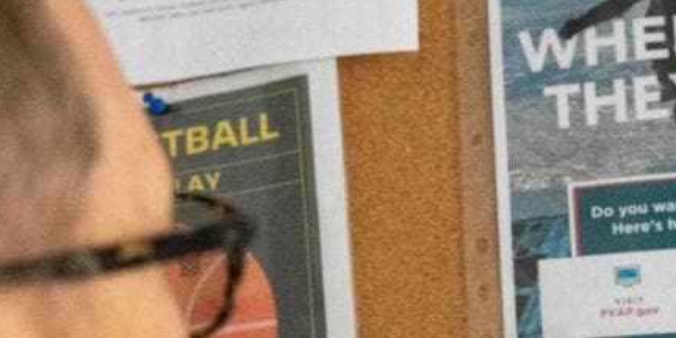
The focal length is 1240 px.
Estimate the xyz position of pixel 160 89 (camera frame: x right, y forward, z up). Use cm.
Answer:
(-11, 78, 5)

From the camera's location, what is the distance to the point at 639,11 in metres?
0.69

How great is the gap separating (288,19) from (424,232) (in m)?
0.15

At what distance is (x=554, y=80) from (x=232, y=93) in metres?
0.20

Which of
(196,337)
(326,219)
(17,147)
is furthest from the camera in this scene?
(326,219)

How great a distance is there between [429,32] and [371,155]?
8 cm

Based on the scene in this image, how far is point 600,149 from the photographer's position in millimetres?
677

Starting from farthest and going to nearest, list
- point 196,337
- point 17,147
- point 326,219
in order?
point 326,219
point 196,337
point 17,147

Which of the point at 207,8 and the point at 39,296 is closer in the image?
the point at 39,296

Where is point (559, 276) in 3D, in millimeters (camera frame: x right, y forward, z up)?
(121, 670, -58)

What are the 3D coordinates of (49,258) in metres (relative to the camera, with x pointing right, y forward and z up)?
(-0.10, 0.42, -0.03)

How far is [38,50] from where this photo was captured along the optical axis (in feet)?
1.40

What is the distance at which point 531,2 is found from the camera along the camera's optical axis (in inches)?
27.9

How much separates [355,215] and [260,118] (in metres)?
0.09

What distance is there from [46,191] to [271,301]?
12.2 inches

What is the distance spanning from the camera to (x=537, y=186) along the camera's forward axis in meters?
0.69

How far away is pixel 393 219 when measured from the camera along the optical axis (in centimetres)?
71

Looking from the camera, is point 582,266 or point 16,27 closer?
point 16,27

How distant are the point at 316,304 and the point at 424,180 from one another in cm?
9

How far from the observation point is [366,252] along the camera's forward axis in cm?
71

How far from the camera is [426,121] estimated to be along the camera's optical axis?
2.35 ft

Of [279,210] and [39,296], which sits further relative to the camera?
[279,210]

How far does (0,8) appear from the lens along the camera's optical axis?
16.5 inches
